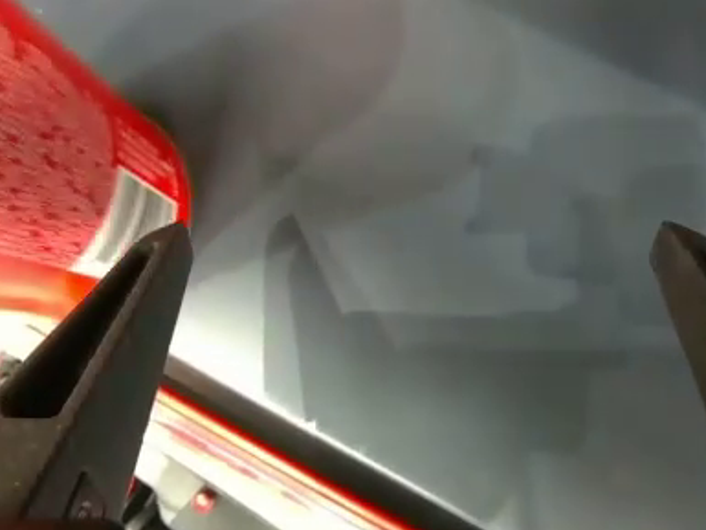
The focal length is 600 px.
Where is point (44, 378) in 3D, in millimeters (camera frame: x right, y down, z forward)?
(-44, 17, 89)

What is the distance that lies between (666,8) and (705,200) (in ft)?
0.20

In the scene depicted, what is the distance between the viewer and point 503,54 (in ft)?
0.60

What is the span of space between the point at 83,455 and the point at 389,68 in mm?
144

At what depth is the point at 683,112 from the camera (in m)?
0.18

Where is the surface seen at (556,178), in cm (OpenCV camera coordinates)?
(6.1, -2.5, 17.8)

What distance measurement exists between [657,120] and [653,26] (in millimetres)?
30

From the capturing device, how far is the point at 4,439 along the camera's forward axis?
7.8cm

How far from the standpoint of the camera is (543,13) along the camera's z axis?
185 millimetres

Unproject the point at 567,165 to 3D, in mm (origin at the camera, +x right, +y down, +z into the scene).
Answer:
(64, -29, 178)

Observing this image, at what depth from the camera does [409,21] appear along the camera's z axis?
0.617ft

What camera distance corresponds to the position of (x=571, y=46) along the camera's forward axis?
0.18 meters

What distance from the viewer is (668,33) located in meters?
0.18

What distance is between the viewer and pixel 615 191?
6.93 inches

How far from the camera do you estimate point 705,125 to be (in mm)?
177

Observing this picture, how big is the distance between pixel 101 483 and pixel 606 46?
17.8 centimetres
